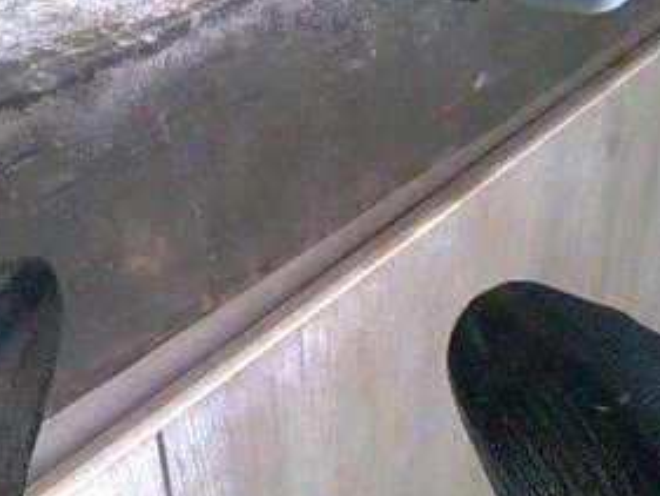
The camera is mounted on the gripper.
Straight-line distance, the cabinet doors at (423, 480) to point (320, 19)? Measured point to point, the cabinet doors at (423, 480) and point (320, 19) are 19.2 cm apart.
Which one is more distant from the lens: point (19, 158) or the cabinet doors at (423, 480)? Looking at point (19, 158) and the cabinet doors at (423, 480), the one further back is the cabinet doors at (423, 480).
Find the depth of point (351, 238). The camera is separated from point (351, 238) by 26.7 cm.
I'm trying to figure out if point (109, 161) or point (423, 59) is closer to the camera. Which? Of the two, point (109, 161) and point (423, 59), the one nearest the camera is point (109, 161).
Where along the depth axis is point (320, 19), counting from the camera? From the viewpoint of this photo, point (320, 19) is 22.2 cm away.
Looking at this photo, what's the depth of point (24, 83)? Point (24, 83) sits 16.9 cm from the camera.
